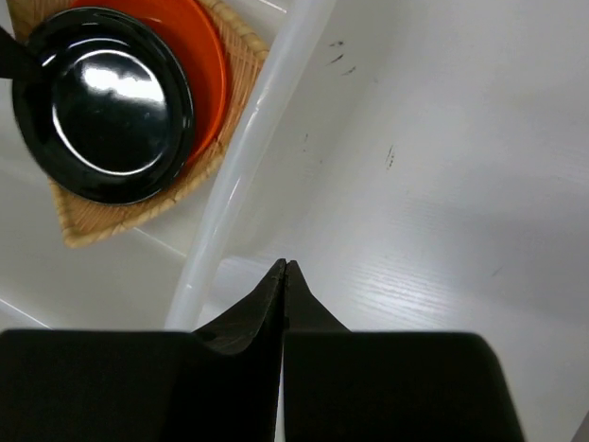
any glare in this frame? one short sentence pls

Yes, there's a bright reflection on the shiny black dish at the upper left.

how far away is the point at (296, 133) from the camera in this shot

315 mm.

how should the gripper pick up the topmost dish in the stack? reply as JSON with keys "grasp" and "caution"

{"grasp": "pinch the rim from above with one finger inside and one outside", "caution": "glossy surface may slip, so close gently and lift slowly without dragging what's underneath"}

Find the distance between the glossy black plate located at (105, 103) and the camera.

301 mm.

Need depth of the spot located at (105, 218) from the camera.

319 mm.

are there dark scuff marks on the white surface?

yes, a few small ones

Distance of the orange plate located at (194, 52) from the lens?

287 mm.

